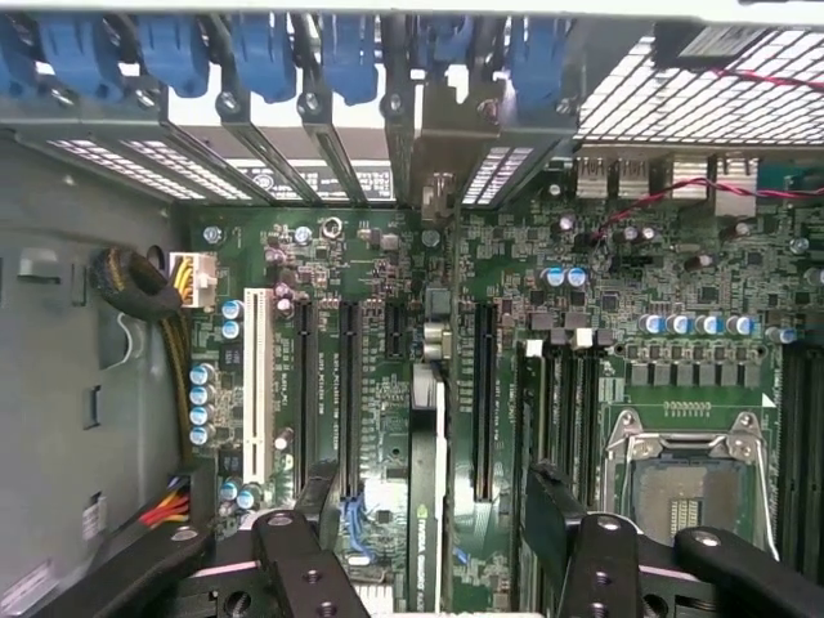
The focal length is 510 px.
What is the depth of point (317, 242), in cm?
23.3
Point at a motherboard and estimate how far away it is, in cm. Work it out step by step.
Location: (608, 348)
Endpoints: (194, 405), (780, 398)
Apparent span = √((780 − 194)² + (405 − 398)²) = 586 px
Real span ≈ 26.9 cm
Distance = focal length × real span ÷ apparent span = 510 × 26.9 ÷ 586 = 23.4 cm
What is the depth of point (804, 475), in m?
0.23
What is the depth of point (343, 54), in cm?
10.9
